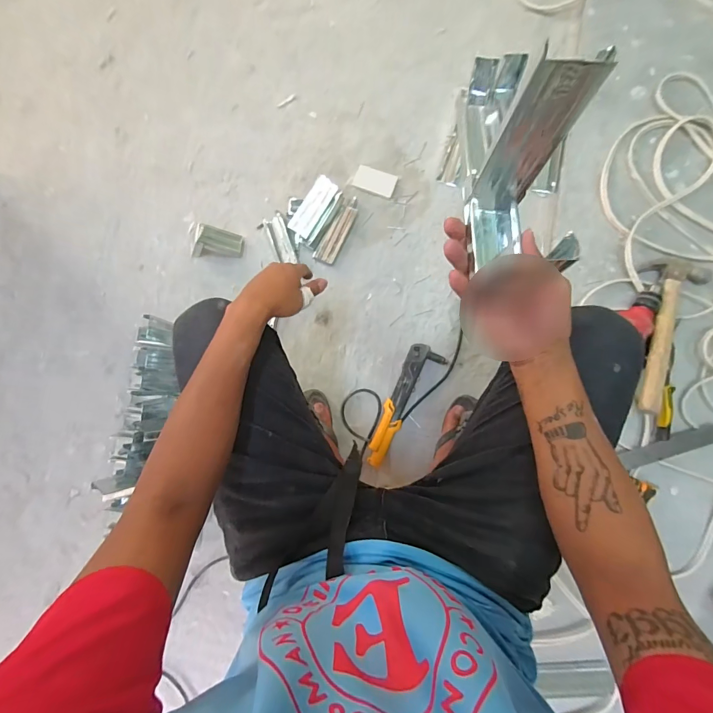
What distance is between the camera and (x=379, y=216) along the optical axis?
0.820 metres

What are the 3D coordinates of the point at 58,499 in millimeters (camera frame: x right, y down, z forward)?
(-688, 331, 827)

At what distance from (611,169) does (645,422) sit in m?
0.515

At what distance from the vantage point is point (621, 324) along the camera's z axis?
38.3 centimetres

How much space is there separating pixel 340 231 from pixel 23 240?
73.2cm

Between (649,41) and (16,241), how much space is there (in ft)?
4.705

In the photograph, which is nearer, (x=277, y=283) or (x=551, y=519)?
(x=551, y=519)

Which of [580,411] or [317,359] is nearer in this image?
[580,411]

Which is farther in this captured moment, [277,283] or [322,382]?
[322,382]

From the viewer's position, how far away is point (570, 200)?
731 millimetres

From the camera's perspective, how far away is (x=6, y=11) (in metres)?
0.969

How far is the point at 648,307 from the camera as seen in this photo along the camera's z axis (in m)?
0.664

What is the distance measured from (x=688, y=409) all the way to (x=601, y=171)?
50.2 cm

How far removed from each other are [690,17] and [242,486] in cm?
121.0

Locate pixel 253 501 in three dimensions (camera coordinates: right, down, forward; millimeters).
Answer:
(-133, 188, 464)

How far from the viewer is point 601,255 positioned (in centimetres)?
72.2

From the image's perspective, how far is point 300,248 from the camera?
0.832 meters

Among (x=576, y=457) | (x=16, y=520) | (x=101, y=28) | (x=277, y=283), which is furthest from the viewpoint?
(x=101, y=28)

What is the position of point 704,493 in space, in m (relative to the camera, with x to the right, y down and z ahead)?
(0.649, 0.256, 0.668)

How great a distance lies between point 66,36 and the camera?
92.7 cm

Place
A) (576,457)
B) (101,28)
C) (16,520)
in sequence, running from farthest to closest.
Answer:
(101,28) → (16,520) → (576,457)

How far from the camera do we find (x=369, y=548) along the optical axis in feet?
1.333

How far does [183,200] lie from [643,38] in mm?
1039
